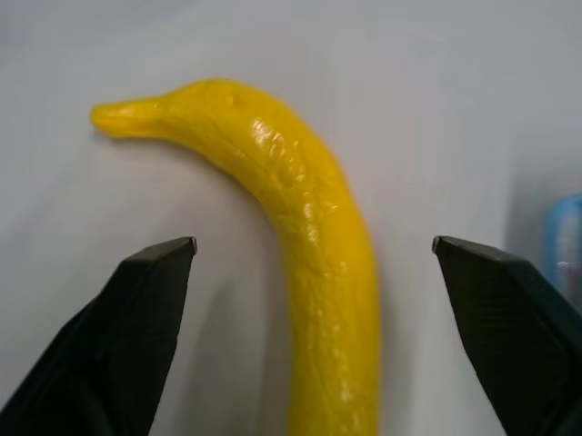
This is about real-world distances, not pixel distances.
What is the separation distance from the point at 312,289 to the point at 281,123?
5.9cm

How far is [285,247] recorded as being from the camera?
4.65 inches

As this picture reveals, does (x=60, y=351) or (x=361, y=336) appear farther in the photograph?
(x=361, y=336)

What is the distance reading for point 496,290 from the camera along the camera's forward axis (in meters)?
0.072

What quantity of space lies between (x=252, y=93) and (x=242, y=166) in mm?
30

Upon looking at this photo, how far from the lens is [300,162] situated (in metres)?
0.122

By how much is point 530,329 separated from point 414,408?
0.206 feet

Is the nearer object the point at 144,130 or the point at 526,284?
the point at 526,284

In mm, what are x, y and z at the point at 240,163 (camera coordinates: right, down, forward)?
(-16, -19, 127)

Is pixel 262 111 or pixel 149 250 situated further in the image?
pixel 262 111

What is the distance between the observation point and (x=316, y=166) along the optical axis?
4.79 inches

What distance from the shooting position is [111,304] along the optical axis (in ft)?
0.207

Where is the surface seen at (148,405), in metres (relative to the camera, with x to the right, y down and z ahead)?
(-0.027, 0.037, 0.070)

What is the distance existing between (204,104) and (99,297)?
0.087 metres

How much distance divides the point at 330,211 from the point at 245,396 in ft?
0.213

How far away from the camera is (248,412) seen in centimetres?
11.1

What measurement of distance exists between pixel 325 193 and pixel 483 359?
0.210ft

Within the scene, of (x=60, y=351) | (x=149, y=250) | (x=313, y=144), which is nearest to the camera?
(x=60, y=351)

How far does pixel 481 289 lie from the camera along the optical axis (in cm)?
7.8

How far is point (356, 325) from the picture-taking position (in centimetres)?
10.3

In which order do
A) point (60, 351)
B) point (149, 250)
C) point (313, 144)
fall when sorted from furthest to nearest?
point (313, 144), point (149, 250), point (60, 351)

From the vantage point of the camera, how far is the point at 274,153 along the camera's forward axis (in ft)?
0.402

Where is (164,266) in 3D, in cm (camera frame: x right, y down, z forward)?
(-2.6, 1.1, 7.7)
